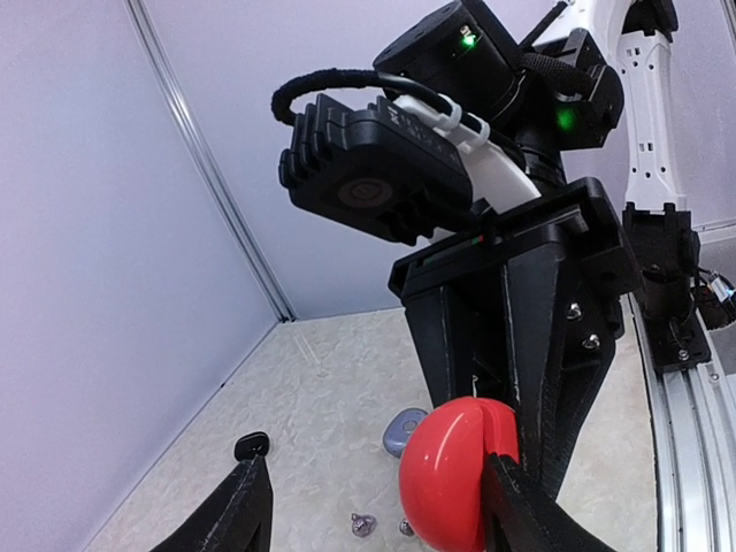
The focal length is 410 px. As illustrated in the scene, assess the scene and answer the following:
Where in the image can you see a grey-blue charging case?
[405,428]

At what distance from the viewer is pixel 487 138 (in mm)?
124

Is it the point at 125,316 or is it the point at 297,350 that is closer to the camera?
the point at 125,316

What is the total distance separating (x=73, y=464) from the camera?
1.586 feet

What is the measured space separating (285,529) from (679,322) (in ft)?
1.64

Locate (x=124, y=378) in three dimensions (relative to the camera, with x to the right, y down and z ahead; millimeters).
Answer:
(-426, 178, 605)

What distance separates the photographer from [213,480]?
1.640 ft

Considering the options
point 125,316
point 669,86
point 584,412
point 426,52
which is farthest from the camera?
point 125,316

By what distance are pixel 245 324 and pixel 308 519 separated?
0.55 m

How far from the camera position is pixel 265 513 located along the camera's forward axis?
9.0 cm

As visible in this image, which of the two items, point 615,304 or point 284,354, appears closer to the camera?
point 615,304

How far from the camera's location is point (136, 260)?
66.8 cm

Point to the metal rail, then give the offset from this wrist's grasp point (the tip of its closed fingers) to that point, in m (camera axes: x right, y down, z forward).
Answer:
[679,437], offset (0.283, 0.097, 0.182)

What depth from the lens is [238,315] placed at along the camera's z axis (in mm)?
861

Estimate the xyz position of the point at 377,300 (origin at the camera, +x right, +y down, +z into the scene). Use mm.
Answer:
(18, 51, 866)

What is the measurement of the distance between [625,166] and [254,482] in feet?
2.18

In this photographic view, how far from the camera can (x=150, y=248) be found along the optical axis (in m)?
0.70

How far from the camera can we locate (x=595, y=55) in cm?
20.5

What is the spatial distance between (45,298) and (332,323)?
1.750ft
